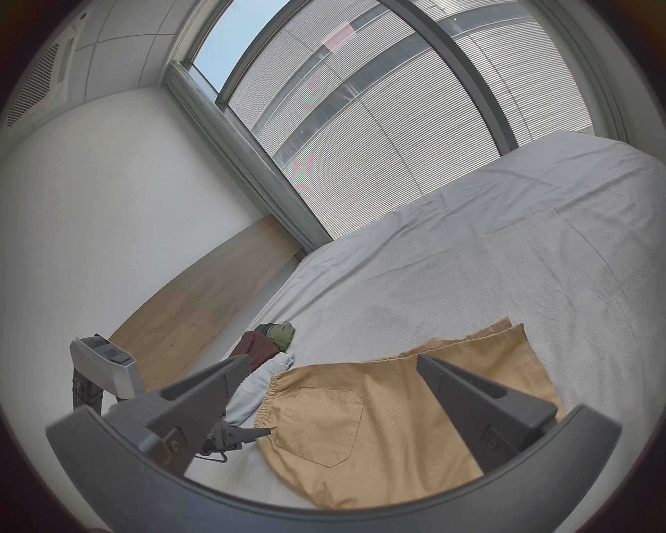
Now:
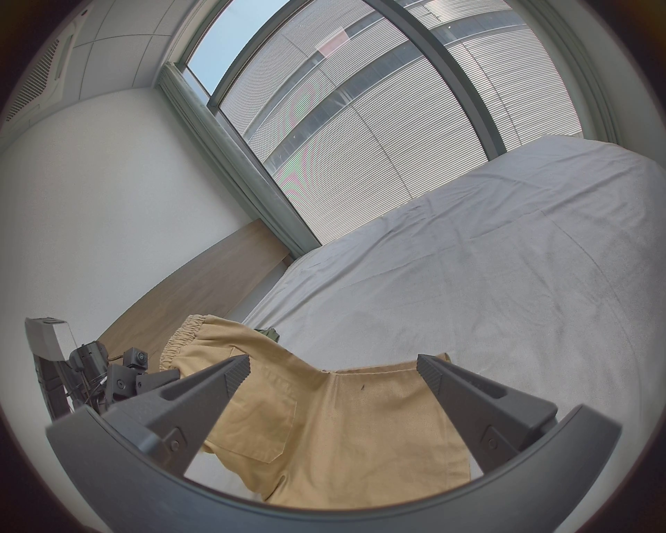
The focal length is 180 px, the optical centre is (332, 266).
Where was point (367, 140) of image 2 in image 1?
[379, 134]
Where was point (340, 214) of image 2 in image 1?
[352, 209]
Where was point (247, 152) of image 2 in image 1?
[257, 148]
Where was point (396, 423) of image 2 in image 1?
[418, 412]
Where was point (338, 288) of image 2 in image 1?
[354, 283]
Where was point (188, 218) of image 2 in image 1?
[200, 214]
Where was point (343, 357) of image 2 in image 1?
[362, 350]
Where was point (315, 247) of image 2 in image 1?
[327, 242]
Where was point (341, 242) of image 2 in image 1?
[353, 237]
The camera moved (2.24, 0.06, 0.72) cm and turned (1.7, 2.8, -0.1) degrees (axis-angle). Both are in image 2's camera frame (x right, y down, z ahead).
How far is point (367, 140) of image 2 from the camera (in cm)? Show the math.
In image 1: (379, 134)
Lens distortion: too large to triangulate
Estimated depth ≈ 95.6 cm
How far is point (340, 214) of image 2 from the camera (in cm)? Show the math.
In image 1: (352, 209)
Lens distortion: small
Corrected for the turn = (352, 209) rotated by (-1.7, -2.8, 0.1) degrees = (343, 215)
Parallax in x = 343 - 340 = 3 px, too small to triangulate
Estimated depth ≈ 128.1 cm
